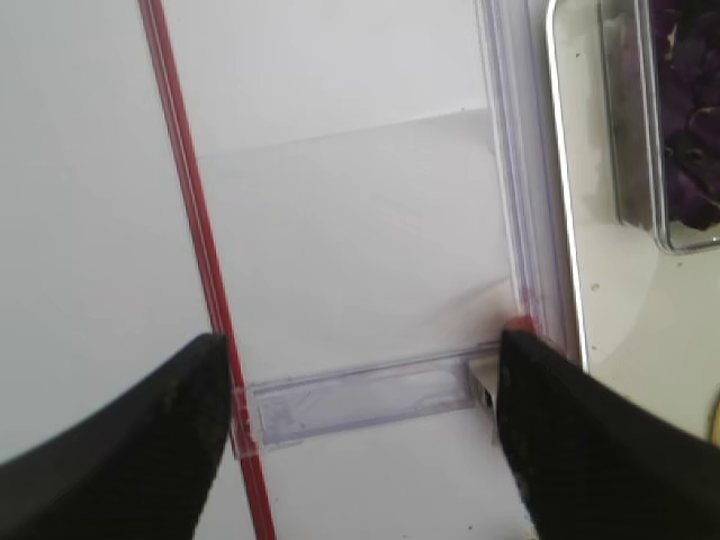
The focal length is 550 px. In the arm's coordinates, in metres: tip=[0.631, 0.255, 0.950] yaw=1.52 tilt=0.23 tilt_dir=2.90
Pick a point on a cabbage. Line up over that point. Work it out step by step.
Cabbage: at (686, 25)
Where the gripper would land: (346, 247)
Gap right in the picture ≈ 0.159 m
Gap up in the picture ≈ 0.106 m
Picture right, in the arm's axes = (cos(yaw), sin(yaw)) = (cos(1.52), sin(1.52)) = (0.051, 0.999)
Picture up, in the arm's axes = (-sin(yaw), cos(yaw)) = (-0.999, 0.051)
Move = gap right · picture right + gap up · picture up = 0.159 · (0.051, 0.999) + 0.106 · (-0.999, 0.051) = (-0.098, 0.164) m
New position = tip + move = (0.631, 0.255) + (-0.098, 0.164) = (0.533, 0.419) m
Distance to move = √((-0.098)² + 0.164²) = 0.191 m
Already lined up (within 0.02 m)? 0.191 ≥ 0.02, so no
